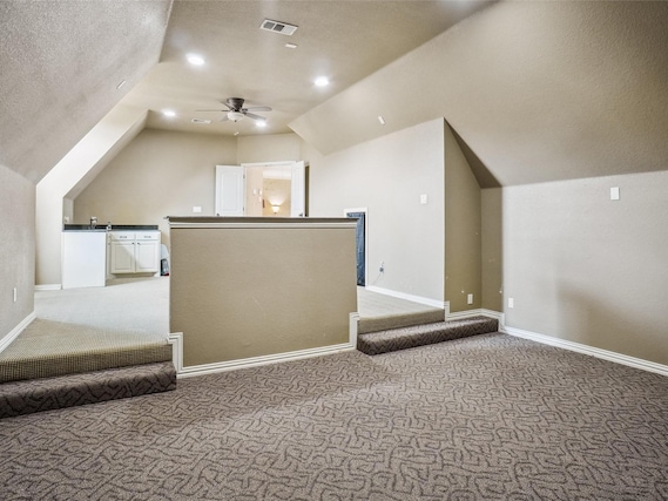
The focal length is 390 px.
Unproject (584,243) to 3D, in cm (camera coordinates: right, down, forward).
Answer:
(254, -7, 393)

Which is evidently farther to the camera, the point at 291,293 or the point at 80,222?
the point at 80,222

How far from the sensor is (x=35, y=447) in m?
2.21

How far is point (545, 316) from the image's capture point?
430cm

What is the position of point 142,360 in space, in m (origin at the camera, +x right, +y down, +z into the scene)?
(-1.55, 0.89, 3.18)

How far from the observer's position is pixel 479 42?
140 inches

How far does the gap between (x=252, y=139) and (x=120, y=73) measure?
204 inches

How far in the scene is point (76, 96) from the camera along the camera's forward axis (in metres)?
3.17

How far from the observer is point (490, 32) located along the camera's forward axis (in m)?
3.42

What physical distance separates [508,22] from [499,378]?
298 cm

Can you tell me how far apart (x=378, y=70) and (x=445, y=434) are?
4015mm

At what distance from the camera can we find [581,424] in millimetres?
2485

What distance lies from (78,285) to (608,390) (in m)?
6.85

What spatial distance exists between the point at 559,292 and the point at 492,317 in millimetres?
940

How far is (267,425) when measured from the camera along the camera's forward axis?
2.50 m

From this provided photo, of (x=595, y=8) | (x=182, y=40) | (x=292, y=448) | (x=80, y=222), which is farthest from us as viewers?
(x=80, y=222)

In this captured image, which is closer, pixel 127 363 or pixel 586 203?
pixel 127 363

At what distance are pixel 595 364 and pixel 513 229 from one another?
169 cm

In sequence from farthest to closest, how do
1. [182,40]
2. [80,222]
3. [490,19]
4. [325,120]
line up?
[80,222], [325,120], [182,40], [490,19]

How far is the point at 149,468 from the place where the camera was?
6.70ft

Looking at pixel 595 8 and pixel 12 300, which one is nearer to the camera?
pixel 595 8

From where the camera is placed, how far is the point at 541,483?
1.91 metres

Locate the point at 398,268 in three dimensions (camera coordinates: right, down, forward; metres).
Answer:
(0.92, 0.25, 5.52)
